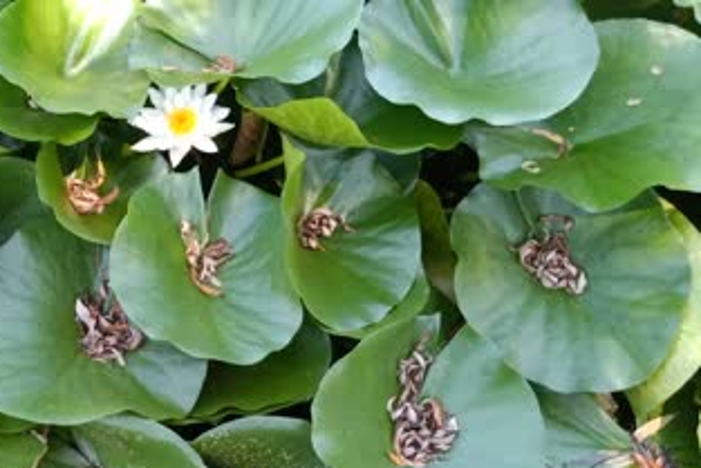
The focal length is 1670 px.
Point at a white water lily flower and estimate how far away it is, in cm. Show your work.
Pixel: (180, 122)
Endpoints: (133, 124), (229, 110)
Size in the image = sqrt((229 - 133)^2 + (124 - 110)^2) = 97 px
True size ≈ 8.0 cm
Depth = focal length * true size / size in the image = 1670 * 8.0 / 97 = 137.7 cm
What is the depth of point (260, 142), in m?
1.46
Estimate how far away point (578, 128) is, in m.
1.39
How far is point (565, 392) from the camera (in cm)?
136.4
